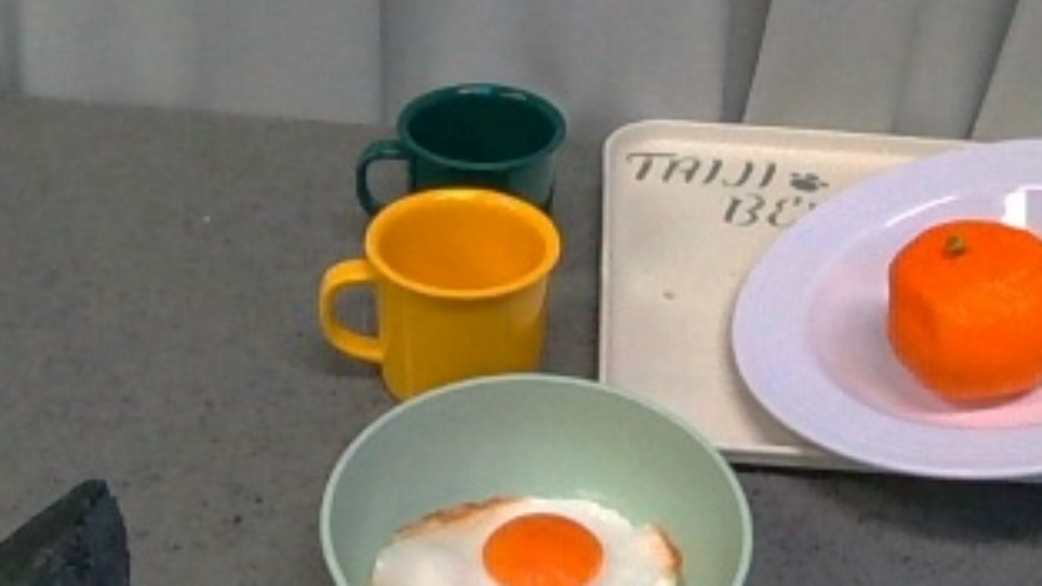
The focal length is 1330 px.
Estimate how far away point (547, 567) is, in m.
0.44
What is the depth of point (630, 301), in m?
0.63
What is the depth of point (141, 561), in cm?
47.3
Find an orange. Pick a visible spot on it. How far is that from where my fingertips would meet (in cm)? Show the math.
Where the fingertips would meet: pixel (682, 530), depth ≈ 10.2 cm
Orange: pixel (983, 294), depth ≈ 52.3 cm
Forward = object depth − fingertip depth = 52.3 − 10.2 = 42.1 cm
Right of the fingertips ≈ 16.1 cm
Down from the fingertips ≈ -1.6 cm
Total distance = √(forward² + right² + down²) = √(42.1² + 16.1² + (-1.6)²) = 45.1 cm
